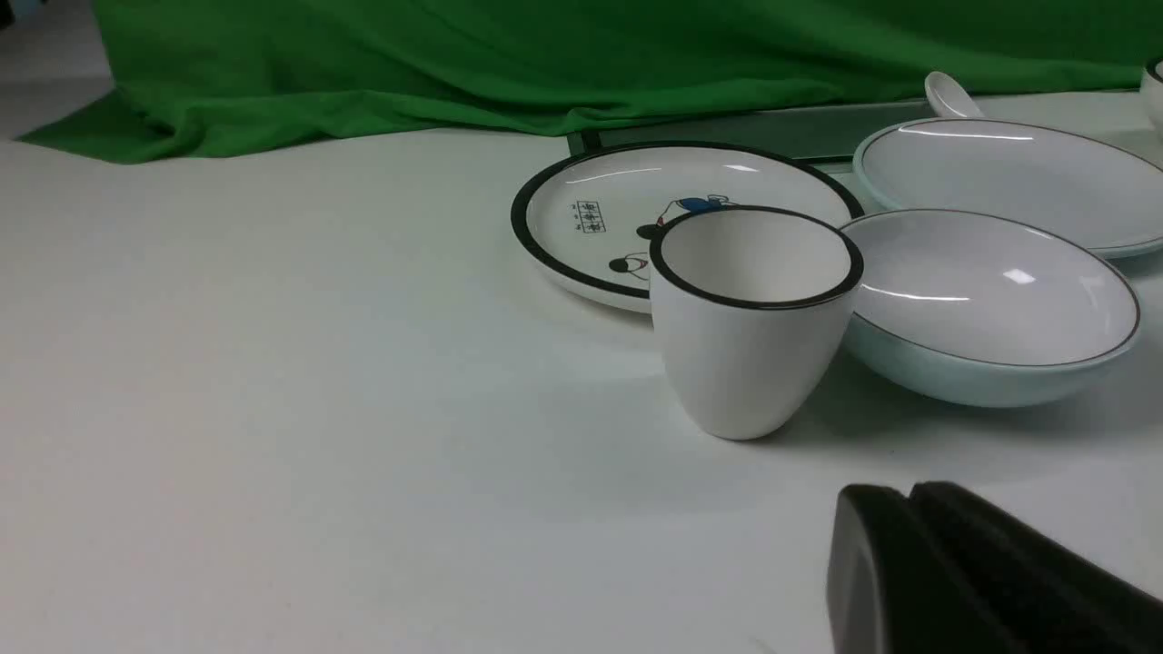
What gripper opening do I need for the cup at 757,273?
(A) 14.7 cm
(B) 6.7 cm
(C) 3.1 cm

B

